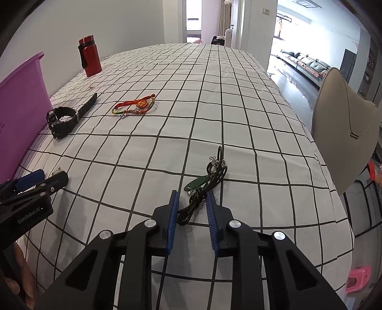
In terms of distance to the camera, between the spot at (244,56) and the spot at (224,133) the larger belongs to the spot at (244,56).
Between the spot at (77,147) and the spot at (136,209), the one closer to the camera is the spot at (136,209).
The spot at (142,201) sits 12.6 centimetres from the camera.
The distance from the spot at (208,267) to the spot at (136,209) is 7.9 centimetres.
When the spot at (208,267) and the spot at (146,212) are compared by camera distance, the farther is the spot at (146,212).
